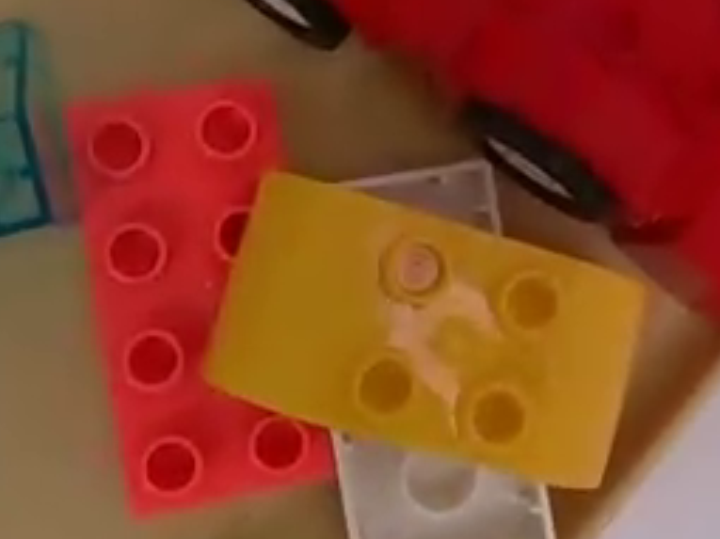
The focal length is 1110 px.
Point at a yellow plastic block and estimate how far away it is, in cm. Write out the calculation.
Position in the image: (416, 331)
Opposite edges: (233, 277), (621, 388)
Size in pixels = sqrt((621 - 233)^2 + (388 - 277)^2) = 404 px
Actual size: about 5.8 cm
Distance from the camera = focal length * actual size / size in pixels = 1110 * 5.8 / 404 = 15.9 cm
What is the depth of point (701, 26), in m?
0.160
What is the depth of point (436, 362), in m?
0.151
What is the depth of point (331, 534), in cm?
18.1
